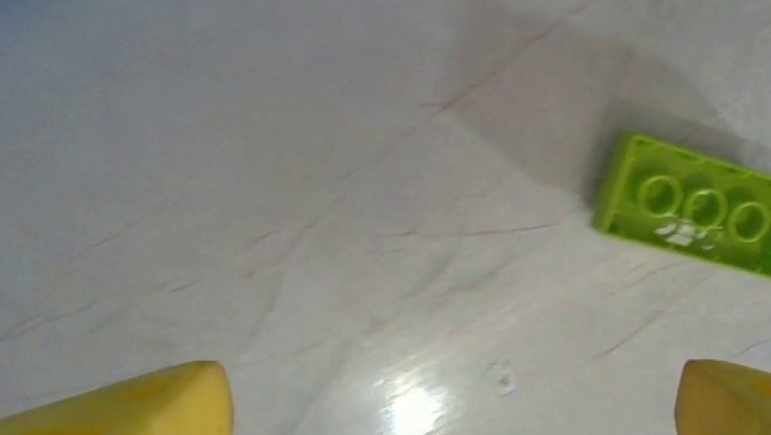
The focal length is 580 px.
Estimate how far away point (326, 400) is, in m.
0.182
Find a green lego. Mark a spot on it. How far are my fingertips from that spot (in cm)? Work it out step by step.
Where the fingertips would meet: at (453, 393), depth ≈ 9.3 cm
Green lego: at (669, 196), depth ≈ 17.7 cm
Forward = object depth − fingertip depth = 17.7 − 9.3 = 8.4 cm
Right of the fingertips ≈ 6.7 cm
Down from the fingertips ≈ -2.8 cm
Total distance = √(forward² + right² + down²) = √(8.4² + 6.7² + (-2.8)²) = 11.1 cm
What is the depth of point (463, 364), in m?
0.187
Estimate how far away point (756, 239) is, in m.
0.181
